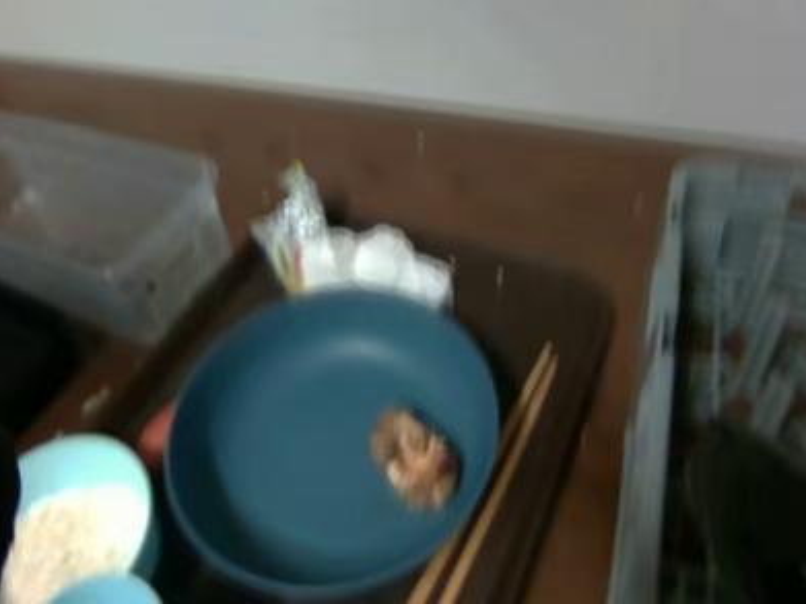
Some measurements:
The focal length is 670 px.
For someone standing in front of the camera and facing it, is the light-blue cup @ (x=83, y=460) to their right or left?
Right
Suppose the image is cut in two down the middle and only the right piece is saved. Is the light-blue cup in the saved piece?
No
